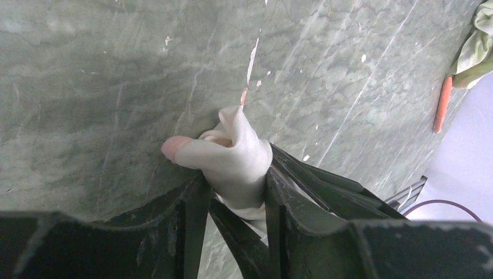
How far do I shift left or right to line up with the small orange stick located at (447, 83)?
right: 30.1 centimetres
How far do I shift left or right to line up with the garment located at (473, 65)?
right: 31.7 centimetres
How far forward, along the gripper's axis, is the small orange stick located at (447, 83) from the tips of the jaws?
21.8 centimetres
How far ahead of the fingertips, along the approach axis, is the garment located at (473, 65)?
21.8 centimetres
